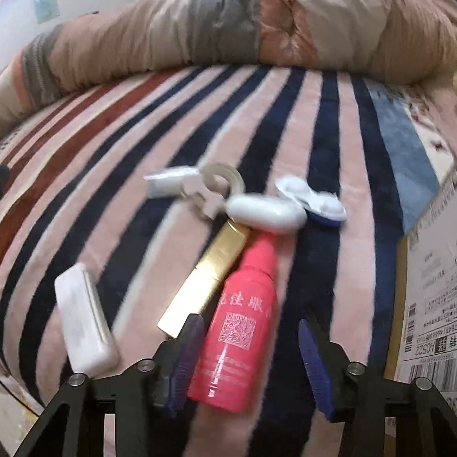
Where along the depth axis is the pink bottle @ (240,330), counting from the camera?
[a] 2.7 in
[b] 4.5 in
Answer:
[b] 4.5 in
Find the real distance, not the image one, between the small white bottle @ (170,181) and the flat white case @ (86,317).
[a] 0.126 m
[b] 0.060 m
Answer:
[a] 0.126 m
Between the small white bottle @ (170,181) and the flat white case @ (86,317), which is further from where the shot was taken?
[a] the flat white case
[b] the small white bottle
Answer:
[b] the small white bottle
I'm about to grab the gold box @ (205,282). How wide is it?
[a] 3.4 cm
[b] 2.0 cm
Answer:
[b] 2.0 cm
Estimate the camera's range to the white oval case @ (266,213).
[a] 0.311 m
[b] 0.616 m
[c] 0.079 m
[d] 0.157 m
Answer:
[d] 0.157 m
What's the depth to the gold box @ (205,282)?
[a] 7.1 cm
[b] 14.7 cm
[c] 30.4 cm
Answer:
[b] 14.7 cm
